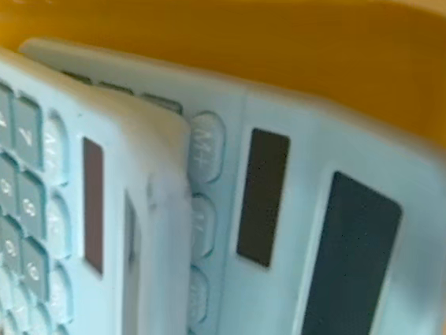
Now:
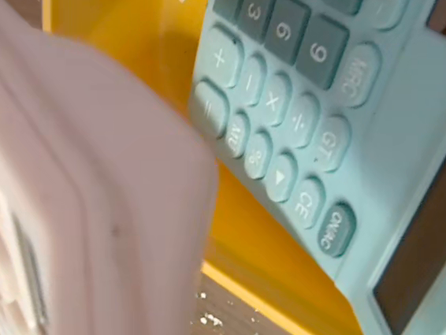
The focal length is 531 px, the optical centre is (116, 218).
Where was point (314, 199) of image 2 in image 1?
out of view
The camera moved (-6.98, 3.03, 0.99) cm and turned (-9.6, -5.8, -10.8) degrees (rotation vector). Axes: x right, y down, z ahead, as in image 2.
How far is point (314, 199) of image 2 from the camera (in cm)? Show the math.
Same point in image 1: out of view, so can't triangulate
Depth ≈ 17.0 cm
